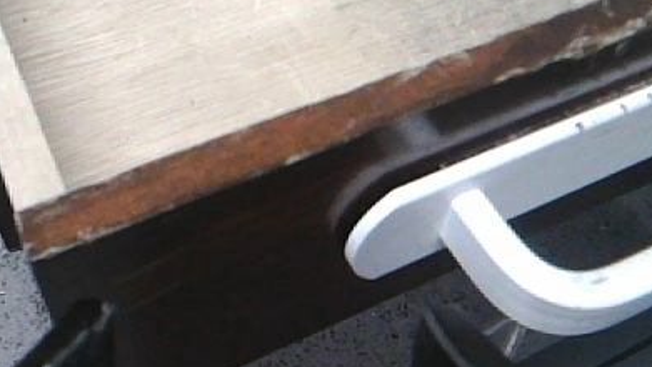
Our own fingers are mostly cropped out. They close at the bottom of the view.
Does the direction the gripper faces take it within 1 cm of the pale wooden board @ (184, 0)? no
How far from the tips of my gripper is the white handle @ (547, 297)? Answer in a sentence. The Euclidean distance from the gripper fingertips to the white handle @ (547, 297) is 5.9 cm.
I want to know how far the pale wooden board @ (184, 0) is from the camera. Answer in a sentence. The camera sees the pale wooden board @ (184, 0) at a depth of 26.3 cm.
